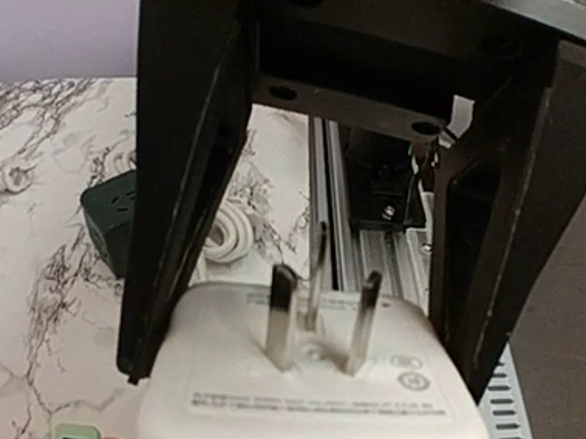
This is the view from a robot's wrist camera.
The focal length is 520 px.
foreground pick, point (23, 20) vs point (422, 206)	Point (422, 206).
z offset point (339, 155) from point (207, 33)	17.3 inches.
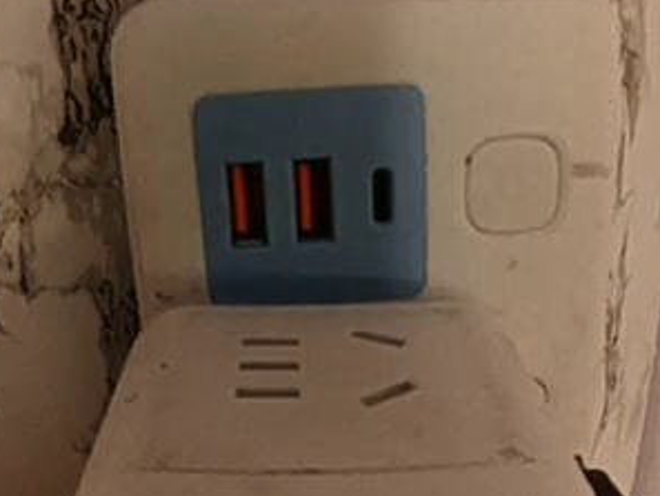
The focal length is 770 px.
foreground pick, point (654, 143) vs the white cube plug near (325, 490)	The white cube plug near (325, 490).
